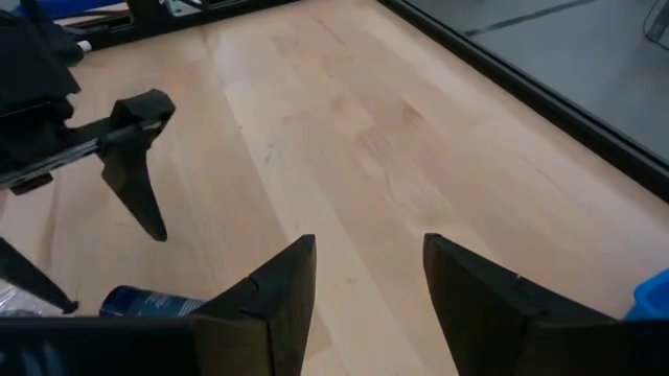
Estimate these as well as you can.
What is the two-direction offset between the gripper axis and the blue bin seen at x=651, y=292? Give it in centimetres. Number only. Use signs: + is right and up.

[15.8, -5.9]

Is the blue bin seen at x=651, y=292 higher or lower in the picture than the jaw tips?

lower

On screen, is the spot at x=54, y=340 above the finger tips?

no

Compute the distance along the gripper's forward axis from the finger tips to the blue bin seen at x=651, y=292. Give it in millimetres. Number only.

54

